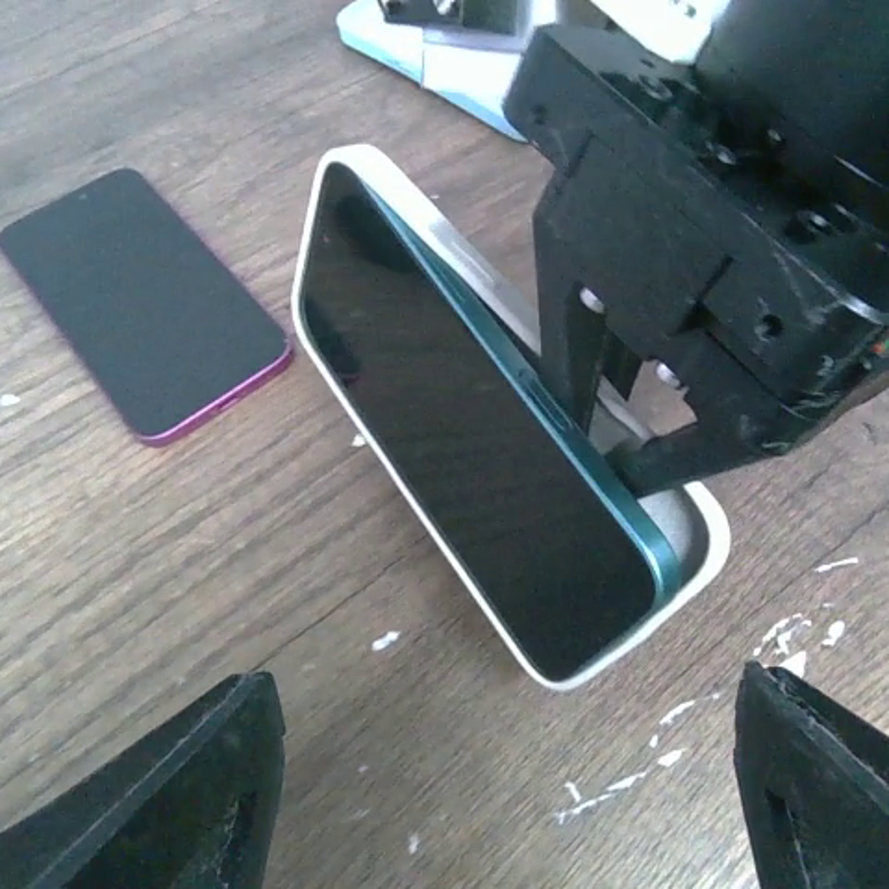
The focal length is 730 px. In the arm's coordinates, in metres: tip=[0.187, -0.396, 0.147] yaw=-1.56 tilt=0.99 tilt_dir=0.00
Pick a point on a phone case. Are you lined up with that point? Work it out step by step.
Phone case: pixel (701, 538)
Where the gripper would land if lowered vertically: (507, 815)
Gap right in the image: about 0.045 m
Gap up in the image: about 0.048 m
Image right, in the arm's axes = (cos(yaw), sin(yaw)) = (cos(-1.56), sin(-1.56)) = (0.011, -1.000)
Image up, in the arm's axes = (-sin(yaw), cos(yaw)) = (1.000, 0.011)
Move = gap right * image right + gap up * image up = 0.045 * (0.011, -1.000) + 0.048 * (1.000, 0.011) = (0.048, -0.044) m
New position = tip + move = (0.187, -0.396) + (0.048, -0.044) = (0.235, -0.440) m
Length of the move = sqrt(0.048^2 + (-0.044)^2) = 0.065 m
Lined up (within 0.02 m)? 0.065 >= 0.02, so no
